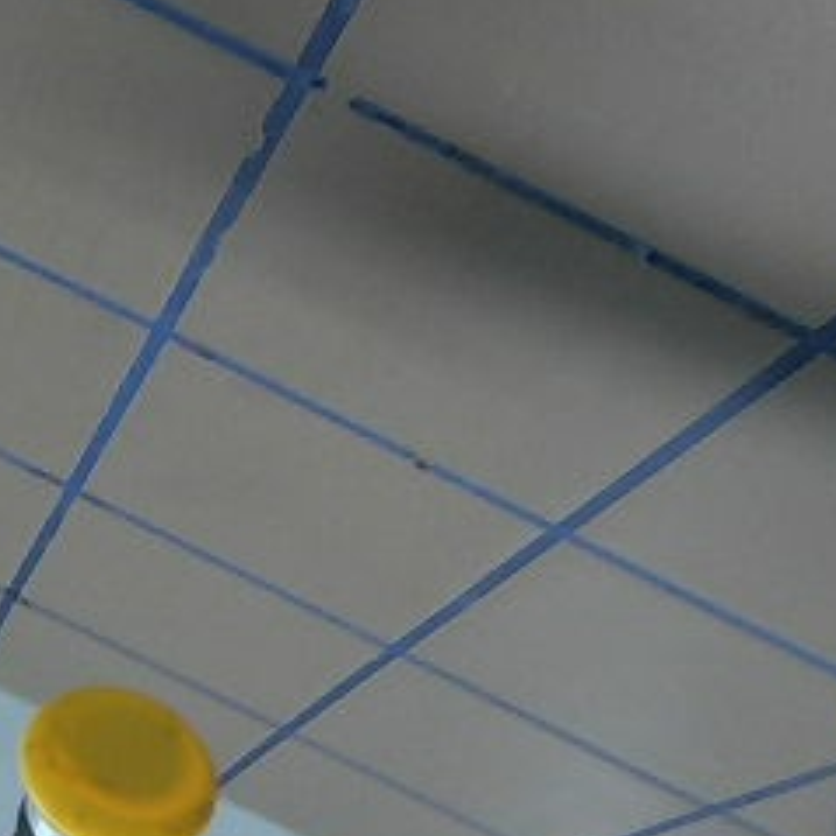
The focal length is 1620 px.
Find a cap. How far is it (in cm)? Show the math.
Location: (120, 778)
Edges: (22, 774), (215, 774)
Apparent span = 215 - 22 = 193 px
Actual span ≈ 4.7 cm
Distance from the camera = focal length * actual span / apparent span = 1620 * 4.7 / 193 = 39.5 cm
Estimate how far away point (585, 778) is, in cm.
113.5
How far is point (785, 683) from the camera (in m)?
0.914
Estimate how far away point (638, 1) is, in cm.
56.6
